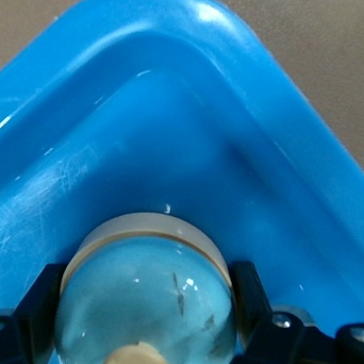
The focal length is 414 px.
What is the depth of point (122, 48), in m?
0.12
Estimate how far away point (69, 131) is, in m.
0.14
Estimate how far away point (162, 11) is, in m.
0.11
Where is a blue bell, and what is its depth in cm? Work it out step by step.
Position in the image: (148, 283)
Opposite edges: (60, 297), (233, 297)
Span in the image = 233 - 60 = 173 px
True span ~ 5.4 cm
Distance from the camera = focal length * true span / span in the image = 414 * 5.4 / 173 = 12.9 cm
